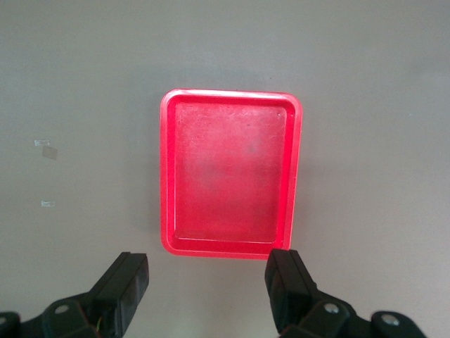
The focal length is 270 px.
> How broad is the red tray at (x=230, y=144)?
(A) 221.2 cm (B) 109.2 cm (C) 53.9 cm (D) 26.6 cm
D
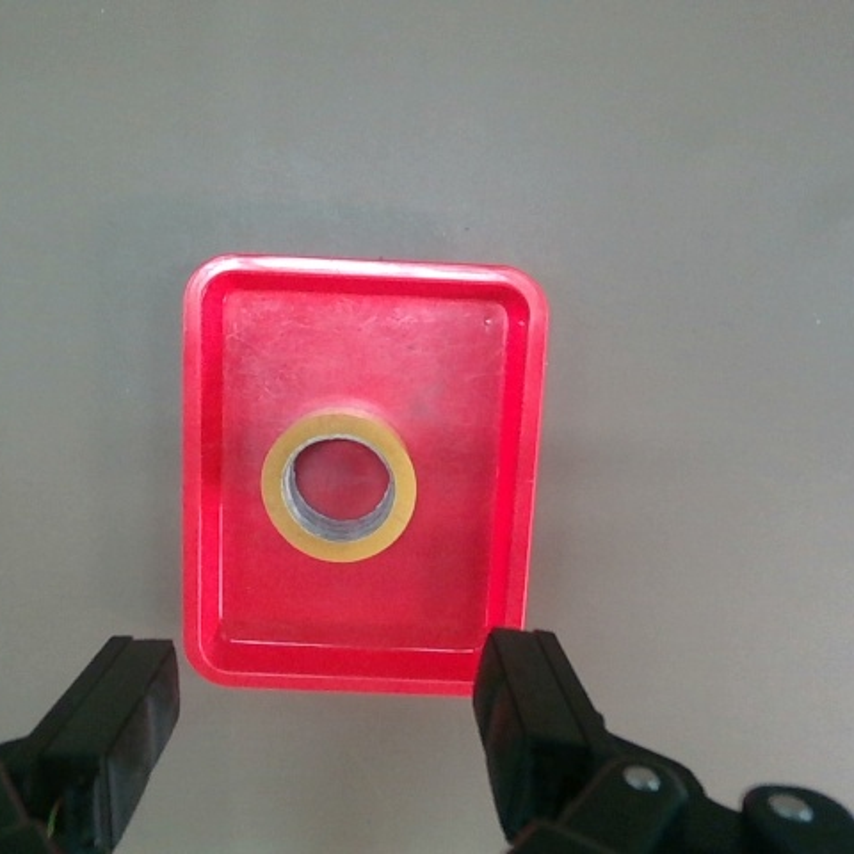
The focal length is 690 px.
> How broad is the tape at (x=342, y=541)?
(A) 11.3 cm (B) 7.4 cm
A
